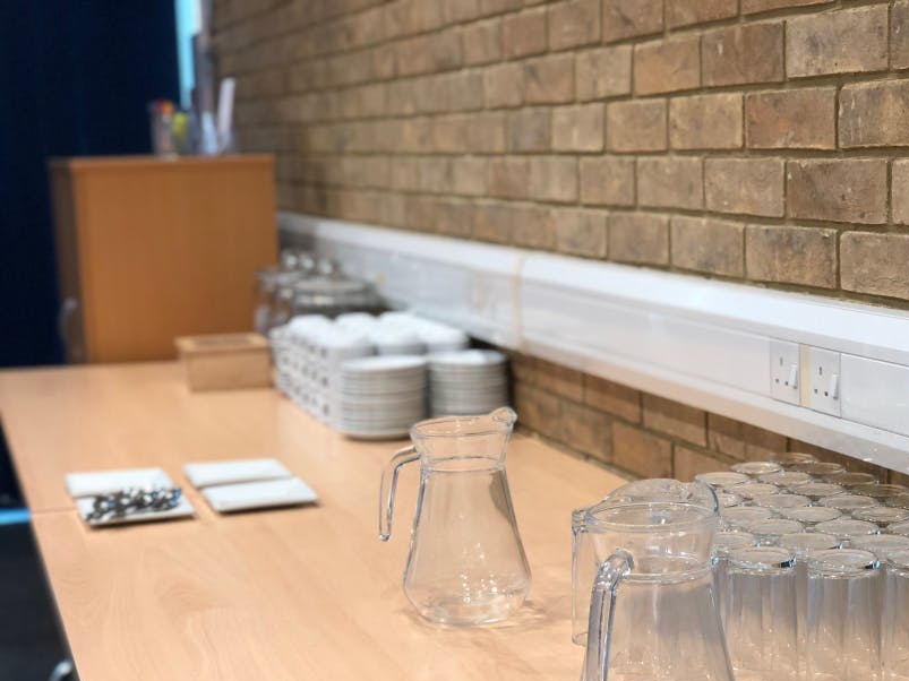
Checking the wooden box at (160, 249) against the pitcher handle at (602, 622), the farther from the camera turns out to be the wooden box.
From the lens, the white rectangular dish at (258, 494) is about 9 feet away.
